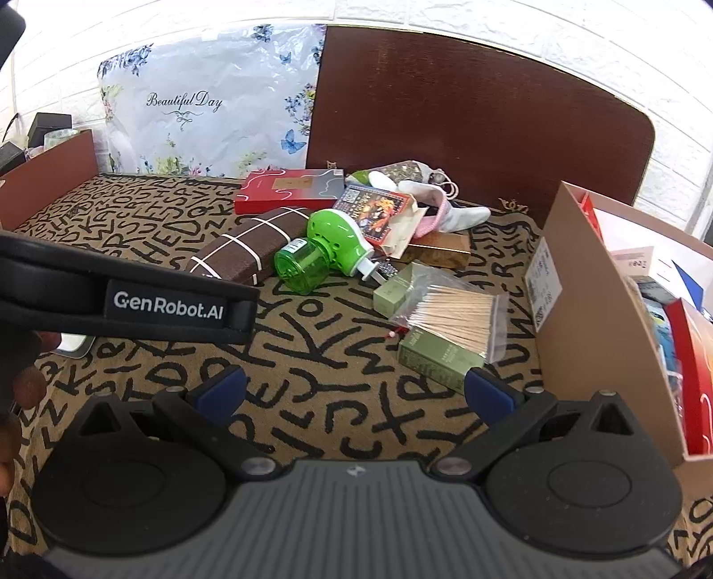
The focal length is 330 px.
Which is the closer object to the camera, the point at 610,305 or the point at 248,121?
the point at 610,305

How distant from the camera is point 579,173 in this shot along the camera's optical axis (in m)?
0.373

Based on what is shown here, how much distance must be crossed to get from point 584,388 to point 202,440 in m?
0.210

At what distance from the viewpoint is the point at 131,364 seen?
21.3cm

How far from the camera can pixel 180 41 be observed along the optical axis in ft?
1.192

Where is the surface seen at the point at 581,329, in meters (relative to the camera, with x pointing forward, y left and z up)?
(0.190, -0.154, -0.026)

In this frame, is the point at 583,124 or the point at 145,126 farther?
the point at 145,126

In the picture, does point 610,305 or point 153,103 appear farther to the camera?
point 153,103

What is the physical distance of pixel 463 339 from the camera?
25.4 cm

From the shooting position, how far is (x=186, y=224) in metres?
0.371

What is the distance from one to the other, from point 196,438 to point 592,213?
0.351m

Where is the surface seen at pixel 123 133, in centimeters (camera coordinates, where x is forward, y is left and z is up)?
(48.7, 47.0, 31.6)

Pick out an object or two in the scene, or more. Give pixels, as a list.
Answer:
- black strap (166, 304)

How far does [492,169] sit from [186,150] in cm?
50.0

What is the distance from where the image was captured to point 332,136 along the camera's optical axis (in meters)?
0.438

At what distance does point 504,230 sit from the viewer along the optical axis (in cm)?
40.5

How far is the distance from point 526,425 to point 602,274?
16.2cm

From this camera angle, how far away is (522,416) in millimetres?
74
